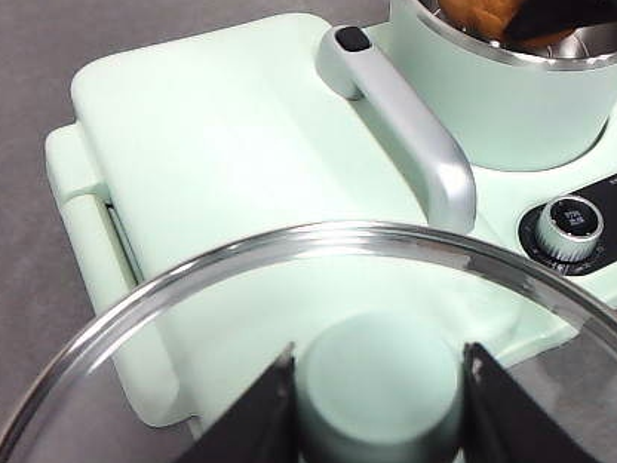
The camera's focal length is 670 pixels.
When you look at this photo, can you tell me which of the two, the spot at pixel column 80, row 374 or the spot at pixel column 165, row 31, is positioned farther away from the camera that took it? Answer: The spot at pixel column 165, row 31.
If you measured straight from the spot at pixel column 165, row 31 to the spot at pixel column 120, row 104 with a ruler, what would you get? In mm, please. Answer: Approx. 197 mm.
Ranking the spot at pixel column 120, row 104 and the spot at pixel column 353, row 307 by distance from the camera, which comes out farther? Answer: The spot at pixel column 120, row 104.
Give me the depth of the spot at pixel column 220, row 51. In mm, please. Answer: Approx. 417 mm.
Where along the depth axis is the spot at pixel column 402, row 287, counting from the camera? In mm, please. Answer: Approx. 193 mm.
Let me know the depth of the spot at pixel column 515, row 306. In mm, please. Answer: Approx. 183 mm.
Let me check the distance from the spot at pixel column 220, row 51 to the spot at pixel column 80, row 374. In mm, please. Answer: Approx. 287 mm.
